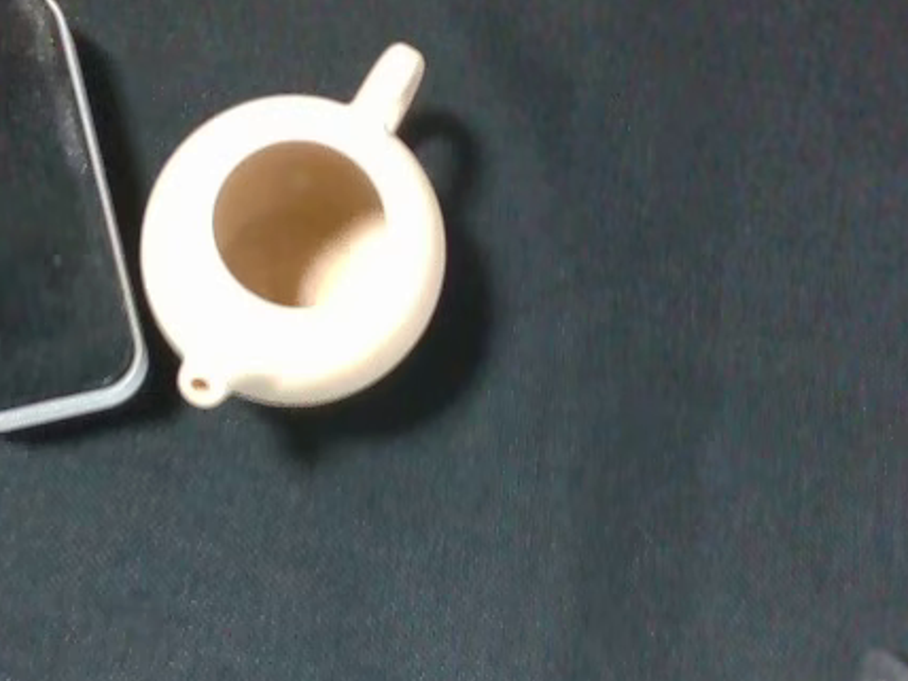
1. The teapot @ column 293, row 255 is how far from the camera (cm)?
39.5 cm.
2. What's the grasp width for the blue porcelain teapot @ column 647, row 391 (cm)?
No blue porcelain teapot in view.
